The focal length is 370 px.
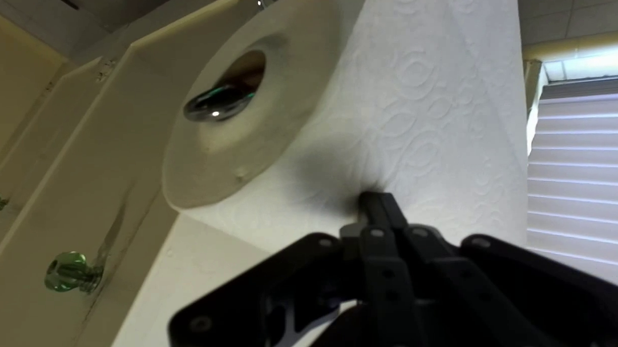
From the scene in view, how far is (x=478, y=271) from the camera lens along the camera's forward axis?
0.099 metres

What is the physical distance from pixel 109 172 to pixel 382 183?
316 millimetres

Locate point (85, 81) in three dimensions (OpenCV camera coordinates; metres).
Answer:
(-0.416, -0.171, 0.690)

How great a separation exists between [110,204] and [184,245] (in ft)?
0.418

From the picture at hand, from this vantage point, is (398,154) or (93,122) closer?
(398,154)

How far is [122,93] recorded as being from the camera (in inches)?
19.87

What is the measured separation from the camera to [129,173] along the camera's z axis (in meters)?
0.338

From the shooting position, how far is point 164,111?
36.6 cm

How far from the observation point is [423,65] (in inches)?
6.21

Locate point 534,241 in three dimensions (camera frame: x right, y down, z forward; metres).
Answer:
(0.247, 0.075, 0.407)

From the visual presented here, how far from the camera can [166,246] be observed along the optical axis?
239 millimetres

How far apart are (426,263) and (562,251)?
0.367 m

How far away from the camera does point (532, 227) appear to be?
0.415 meters

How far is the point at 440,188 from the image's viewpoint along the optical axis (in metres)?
0.186

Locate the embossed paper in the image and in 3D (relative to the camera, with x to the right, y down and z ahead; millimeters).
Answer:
(451, 110), at (66, -29, 173)

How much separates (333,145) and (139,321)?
175 millimetres

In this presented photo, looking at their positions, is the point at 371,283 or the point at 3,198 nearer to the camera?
the point at 371,283

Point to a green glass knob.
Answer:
(69, 272)

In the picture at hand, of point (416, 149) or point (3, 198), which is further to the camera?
point (3, 198)
